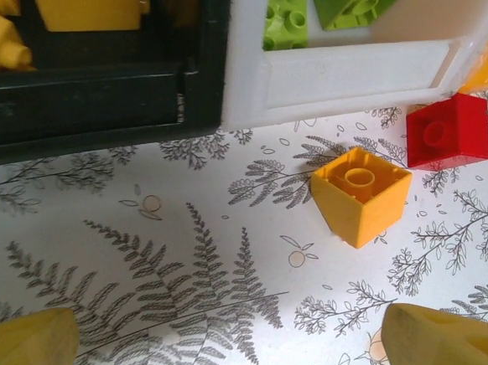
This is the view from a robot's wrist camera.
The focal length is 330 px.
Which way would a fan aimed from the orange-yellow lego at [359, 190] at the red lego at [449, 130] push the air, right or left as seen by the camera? right
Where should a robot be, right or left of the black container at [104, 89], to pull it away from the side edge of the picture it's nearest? right
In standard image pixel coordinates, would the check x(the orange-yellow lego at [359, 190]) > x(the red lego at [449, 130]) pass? no
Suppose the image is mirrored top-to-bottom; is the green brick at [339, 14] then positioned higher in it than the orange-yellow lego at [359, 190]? no
